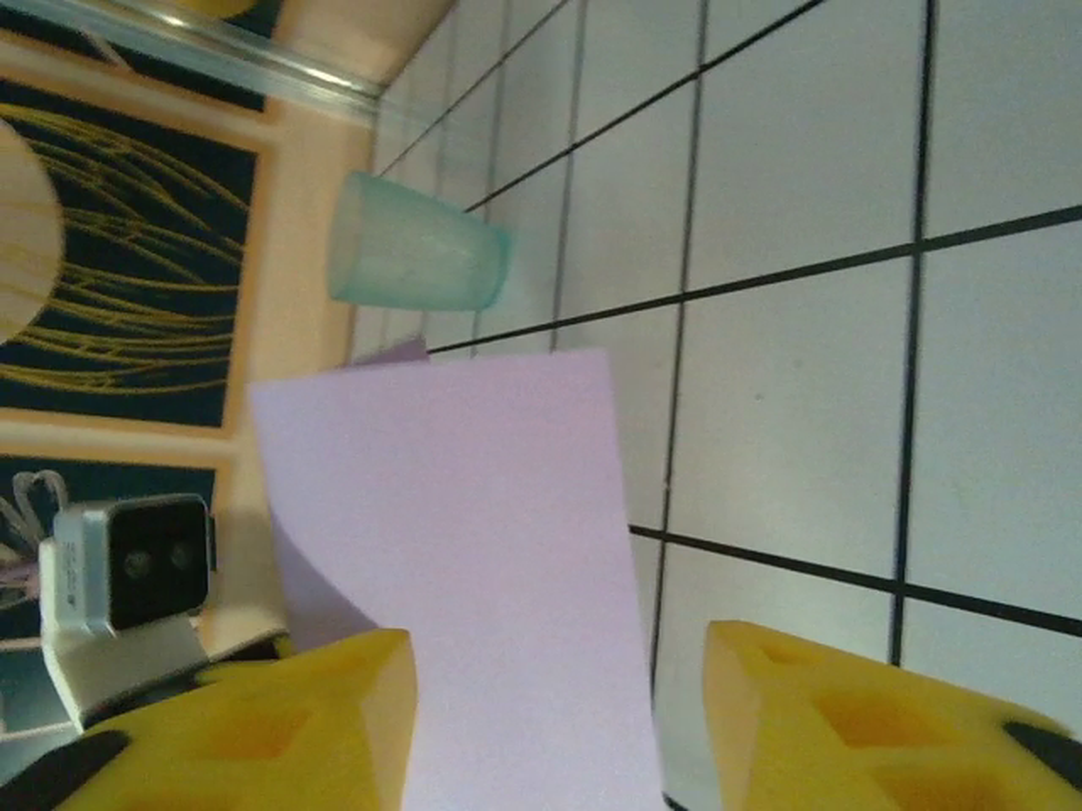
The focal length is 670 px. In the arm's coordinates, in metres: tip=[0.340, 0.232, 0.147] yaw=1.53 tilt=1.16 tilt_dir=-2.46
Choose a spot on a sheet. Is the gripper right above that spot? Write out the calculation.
Sheet: at (455, 558)
Where the gripper would land: (1020, 632)
Offset right in the image ≈ -0.101 m
Offset up in the image ≈ 0.023 m
Image right, in the arm's axes = (cos(yaw), sin(yaw)) = (cos(1.53), sin(1.53)) = (0.041, 0.999)
Image up, in the arm's axes = (-sin(yaw), cos(yaw)) = (-0.999, 0.041)
Move = offset right × image right + offset up × image up = -0.101 × (0.041, 0.999) + 0.023 × (-0.999, 0.041) = (-0.027, -0.100) m
Goal = tip + move = (0.340, 0.232) + (-0.027, -0.100) = (0.313, 0.132) m
Distance to move = √((-0.027)² + (-0.100)²) = 0.104 m
Lined up (within 0.02 m)? 0.104 ≥ 0.02, so no
